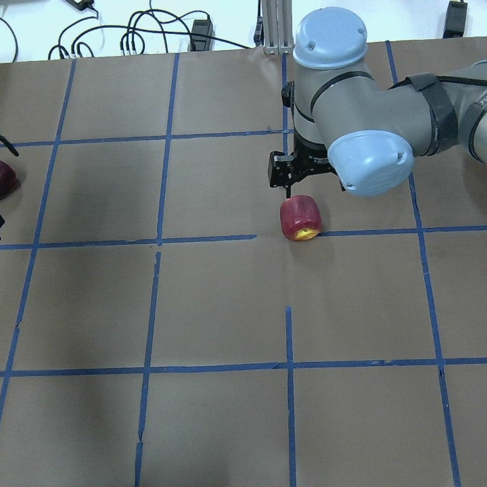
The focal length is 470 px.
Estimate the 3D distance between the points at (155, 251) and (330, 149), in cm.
50.0
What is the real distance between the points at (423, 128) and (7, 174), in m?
0.807
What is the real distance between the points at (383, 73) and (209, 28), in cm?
47.3
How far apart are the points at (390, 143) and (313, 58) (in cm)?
12.4
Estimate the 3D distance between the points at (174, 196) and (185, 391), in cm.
37.5
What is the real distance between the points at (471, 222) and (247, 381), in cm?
49.7
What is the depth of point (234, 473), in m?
0.721
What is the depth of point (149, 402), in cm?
77.1
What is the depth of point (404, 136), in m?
0.472
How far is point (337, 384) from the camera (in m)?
0.769
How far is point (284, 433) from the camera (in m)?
0.741
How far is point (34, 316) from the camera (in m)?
0.845
